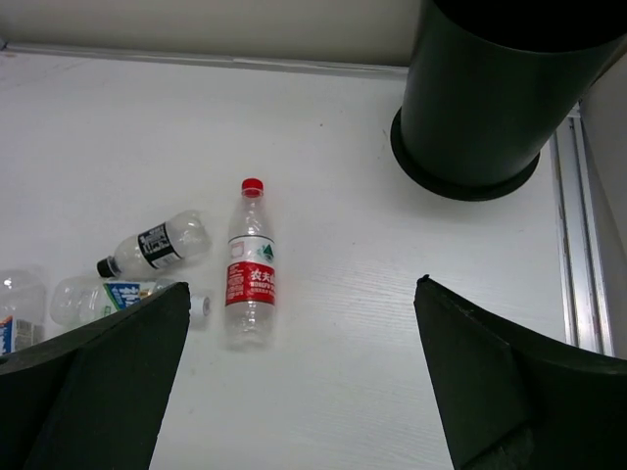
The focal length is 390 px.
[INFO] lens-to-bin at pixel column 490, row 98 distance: 40.8 cm
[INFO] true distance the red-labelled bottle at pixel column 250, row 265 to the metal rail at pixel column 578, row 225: 46.6 cm
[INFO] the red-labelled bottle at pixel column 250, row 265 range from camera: 49.0 cm
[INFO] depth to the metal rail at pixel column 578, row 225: 54.9 cm
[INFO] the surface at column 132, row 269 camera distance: 52.9 cm
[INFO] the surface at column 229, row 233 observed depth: 54.2 cm
